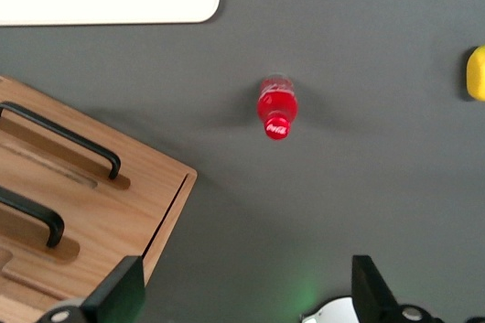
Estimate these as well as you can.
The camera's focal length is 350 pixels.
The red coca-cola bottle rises 185 millimetres from the table.
